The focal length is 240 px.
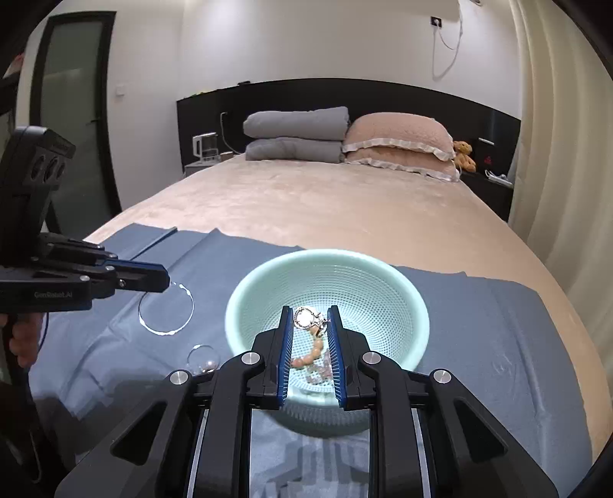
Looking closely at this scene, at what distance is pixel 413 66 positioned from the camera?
1137 mm

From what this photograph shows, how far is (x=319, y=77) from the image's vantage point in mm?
1371

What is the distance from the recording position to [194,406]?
2.41 inches

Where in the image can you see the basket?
(417, 306)

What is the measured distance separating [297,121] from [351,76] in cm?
65.2

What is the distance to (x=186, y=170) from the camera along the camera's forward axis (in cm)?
158.6

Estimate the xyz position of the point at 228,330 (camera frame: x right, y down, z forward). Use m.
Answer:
(-0.072, 0.072, 0.205)

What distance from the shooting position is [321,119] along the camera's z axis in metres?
1.18

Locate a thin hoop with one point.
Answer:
(167,310)

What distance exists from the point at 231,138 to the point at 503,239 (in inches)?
76.99

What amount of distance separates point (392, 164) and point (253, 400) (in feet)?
4.43

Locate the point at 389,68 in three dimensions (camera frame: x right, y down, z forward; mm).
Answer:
(602, -1317, 1202)

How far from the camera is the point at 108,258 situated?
14.1cm

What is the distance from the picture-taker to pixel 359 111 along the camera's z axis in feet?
4.60

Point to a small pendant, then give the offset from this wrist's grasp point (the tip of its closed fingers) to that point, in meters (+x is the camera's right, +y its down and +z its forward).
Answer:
[305, 317], offset (-0.001, -0.002, -0.003)

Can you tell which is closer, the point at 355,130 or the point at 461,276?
the point at 461,276

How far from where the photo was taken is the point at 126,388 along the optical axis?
18.8cm

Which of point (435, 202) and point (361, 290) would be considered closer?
point (361, 290)

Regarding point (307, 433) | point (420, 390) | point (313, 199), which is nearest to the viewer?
point (420, 390)

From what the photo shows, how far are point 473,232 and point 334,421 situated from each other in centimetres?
62.7
